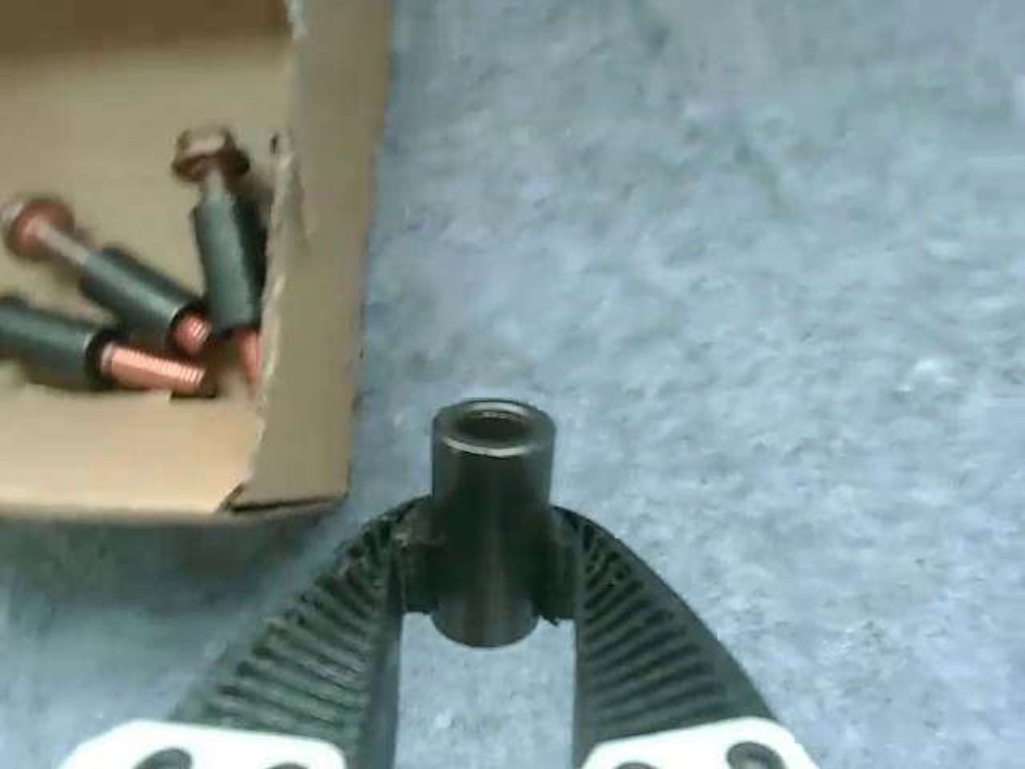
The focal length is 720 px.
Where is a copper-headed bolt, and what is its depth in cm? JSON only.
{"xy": [157, 308], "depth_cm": 19.5}
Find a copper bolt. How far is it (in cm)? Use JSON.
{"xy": [130, 367], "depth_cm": 20.1}
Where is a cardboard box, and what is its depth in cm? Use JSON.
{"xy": [104, 79], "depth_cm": 22.6}
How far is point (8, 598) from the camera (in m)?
0.21
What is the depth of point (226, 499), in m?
0.15
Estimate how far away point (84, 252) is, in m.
0.20
